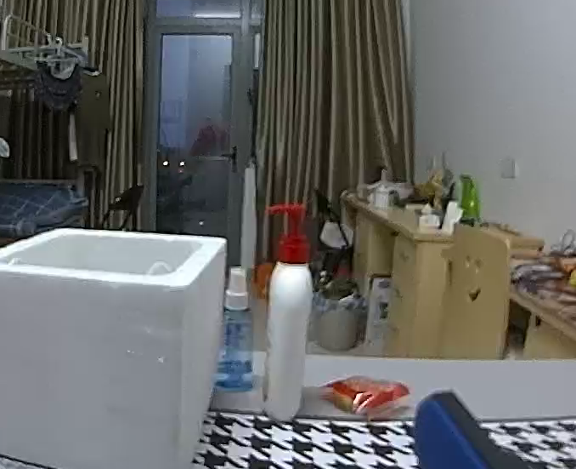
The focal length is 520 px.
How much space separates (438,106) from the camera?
3305mm

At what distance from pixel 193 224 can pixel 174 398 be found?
3.873 meters

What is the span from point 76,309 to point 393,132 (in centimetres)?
379.7

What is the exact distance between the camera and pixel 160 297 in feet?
1.037

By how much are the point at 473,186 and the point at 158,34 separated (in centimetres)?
272.9

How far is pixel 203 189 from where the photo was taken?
409.3 cm

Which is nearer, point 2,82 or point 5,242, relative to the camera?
point 5,242

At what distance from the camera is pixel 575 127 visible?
1.708 meters

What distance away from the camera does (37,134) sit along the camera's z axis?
3.756 meters

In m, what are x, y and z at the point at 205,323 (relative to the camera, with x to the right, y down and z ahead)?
(-0.064, 0.070, 0.402)

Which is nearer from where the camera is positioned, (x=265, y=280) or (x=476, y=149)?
(x=476, y=149)

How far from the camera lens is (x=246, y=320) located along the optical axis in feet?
1.709

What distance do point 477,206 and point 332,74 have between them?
5.660ft

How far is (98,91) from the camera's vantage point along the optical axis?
11.575ft

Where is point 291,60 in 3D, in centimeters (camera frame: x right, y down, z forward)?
(5.8, -131.8, 381.7)

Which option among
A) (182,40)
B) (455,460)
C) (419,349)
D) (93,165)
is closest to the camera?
(455,460)

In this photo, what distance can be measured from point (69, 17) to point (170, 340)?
4.137 metres

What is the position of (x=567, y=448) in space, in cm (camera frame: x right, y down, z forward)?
(27.9, 19.9, 42.1)

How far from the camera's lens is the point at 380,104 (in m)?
3.887

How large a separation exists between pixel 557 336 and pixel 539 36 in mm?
1547

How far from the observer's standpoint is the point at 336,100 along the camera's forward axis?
152.28 inches

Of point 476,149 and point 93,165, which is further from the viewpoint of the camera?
point 93,165

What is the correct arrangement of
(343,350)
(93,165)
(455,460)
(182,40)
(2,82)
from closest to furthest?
(455,460) < (343,350) < (2,82) < (93,165) < (182,40)
